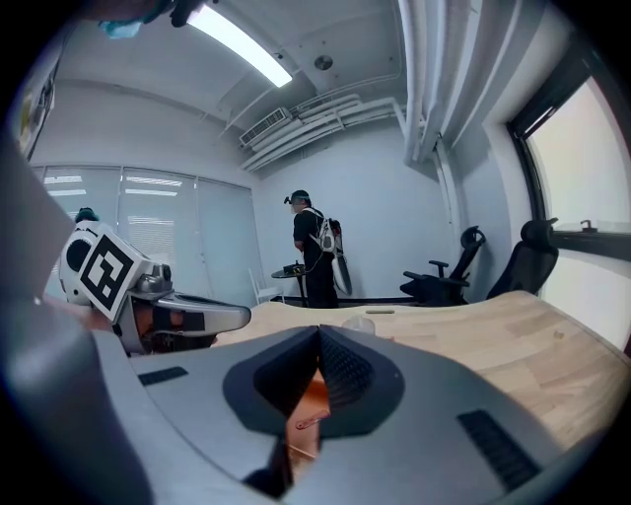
How much farther off is the point at x=344, y=140 than the point at x=300, y=313? Report lengths in m. Number only.
1.33

How much farther off is the point at x=209, y=170 than the point at x=306, y=197? Report lengths in m. Number only.
0.39

How much farther off is the point at x=266, y=298 than the point at x=388, y=291? Report lengths in m. Number only.
0.53

camera to the point at x=408, y=278 distance pls
Report lengths in m. Number only.
1.80

distance from the point at x=266, y=298 to the point at x=306, y=197? Report lengths in m. Number only.
1.85

